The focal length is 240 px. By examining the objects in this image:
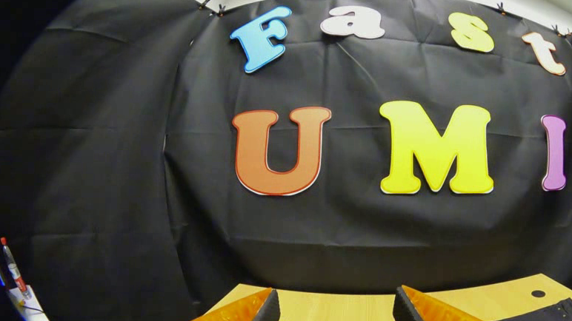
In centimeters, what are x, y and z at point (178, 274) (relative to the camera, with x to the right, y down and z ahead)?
(-40.9, 42.3, 68.6)

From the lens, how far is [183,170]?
0.753 meters

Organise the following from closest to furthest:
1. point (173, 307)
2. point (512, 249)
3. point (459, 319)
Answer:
point (459, 319), point (512, 249), point (173, 307)

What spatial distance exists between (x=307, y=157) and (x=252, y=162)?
168 millimetres

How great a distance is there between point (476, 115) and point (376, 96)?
1.014 feet

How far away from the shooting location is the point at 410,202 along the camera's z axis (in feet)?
1.804

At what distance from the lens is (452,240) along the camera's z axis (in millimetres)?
492

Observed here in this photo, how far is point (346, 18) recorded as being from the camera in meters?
0.706

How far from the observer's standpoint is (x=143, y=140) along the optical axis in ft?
2.355

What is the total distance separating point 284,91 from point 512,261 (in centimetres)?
96.8

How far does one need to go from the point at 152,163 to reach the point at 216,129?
0.860ft

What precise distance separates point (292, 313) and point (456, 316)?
534 mm

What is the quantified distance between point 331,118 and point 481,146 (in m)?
0.449

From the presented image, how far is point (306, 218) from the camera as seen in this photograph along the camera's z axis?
63.8 centimetres

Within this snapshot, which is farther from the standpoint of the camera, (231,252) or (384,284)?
(231,252)

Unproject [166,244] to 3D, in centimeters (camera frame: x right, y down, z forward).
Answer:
(-43.1, 29.7, 69.8)

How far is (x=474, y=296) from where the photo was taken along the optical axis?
1.302ft

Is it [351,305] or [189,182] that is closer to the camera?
[351,305]

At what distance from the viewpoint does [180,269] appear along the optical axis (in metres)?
0.698

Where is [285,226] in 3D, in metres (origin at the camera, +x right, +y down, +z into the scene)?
(-0.005, 0.212, 0.650)

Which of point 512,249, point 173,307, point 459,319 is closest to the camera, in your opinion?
point 459,319

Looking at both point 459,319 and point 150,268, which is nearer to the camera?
point 459,319

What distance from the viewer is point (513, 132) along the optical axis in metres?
0.462
